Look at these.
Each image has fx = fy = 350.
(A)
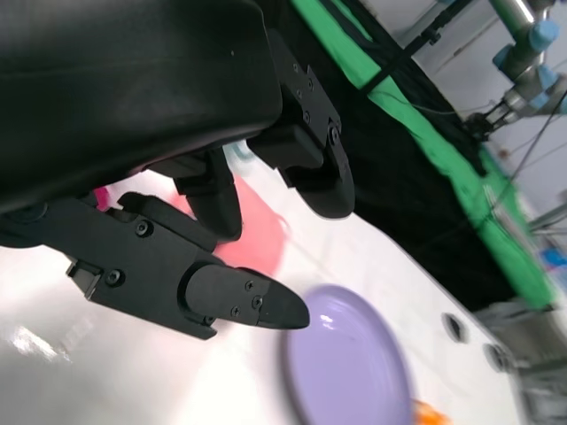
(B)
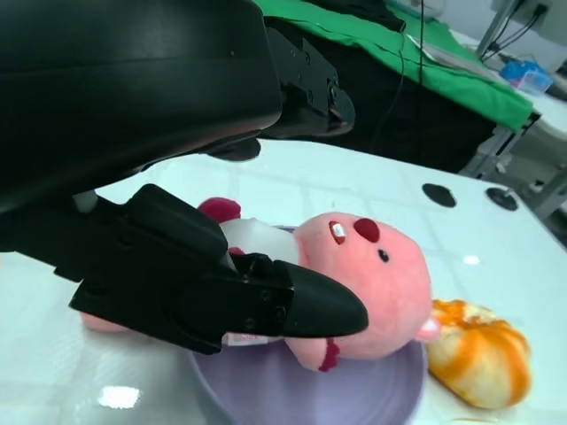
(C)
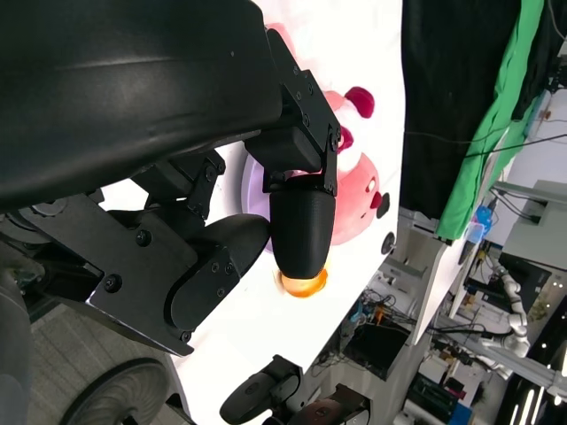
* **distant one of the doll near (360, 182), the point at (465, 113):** The point at (465, 113)
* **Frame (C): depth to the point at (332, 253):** 62.0cm
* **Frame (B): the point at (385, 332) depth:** 21.9cm
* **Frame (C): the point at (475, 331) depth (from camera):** 227.8cm
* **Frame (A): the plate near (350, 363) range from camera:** 41.8cm
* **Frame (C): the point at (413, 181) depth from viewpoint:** 105.3cm
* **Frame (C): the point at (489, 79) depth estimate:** 79.3cm
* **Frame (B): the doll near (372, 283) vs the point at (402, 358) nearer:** The doll near (372, 283)
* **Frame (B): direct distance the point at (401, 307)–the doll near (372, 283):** 2.5cm
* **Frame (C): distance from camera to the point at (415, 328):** 148.9cm
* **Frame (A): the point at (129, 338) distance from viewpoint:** 27.3cm
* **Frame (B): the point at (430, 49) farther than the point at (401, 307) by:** 68.3cm
